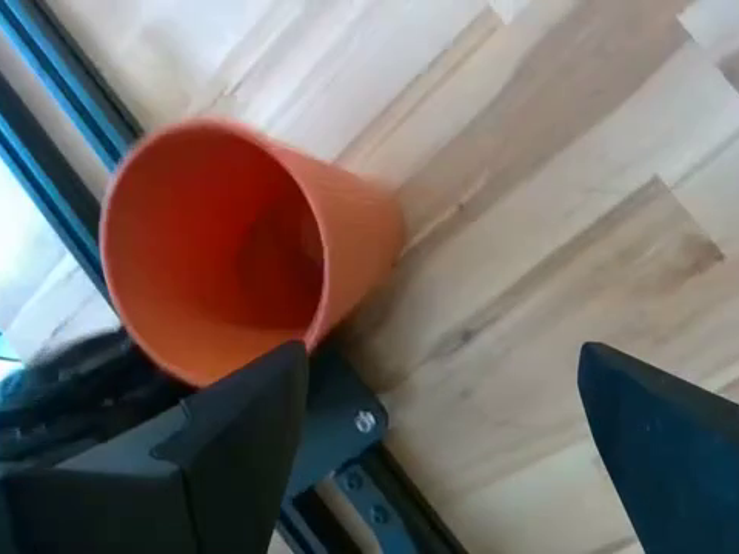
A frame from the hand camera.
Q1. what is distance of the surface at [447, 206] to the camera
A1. About 0.225 metres.

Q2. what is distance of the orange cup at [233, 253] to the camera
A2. About 0.229 metres.

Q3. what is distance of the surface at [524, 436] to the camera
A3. About 0.234 metres.

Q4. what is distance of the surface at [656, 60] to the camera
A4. About 0.186 metres.

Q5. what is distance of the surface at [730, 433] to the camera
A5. About 0.063 metres.

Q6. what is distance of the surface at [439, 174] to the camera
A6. About 0.224 metres.

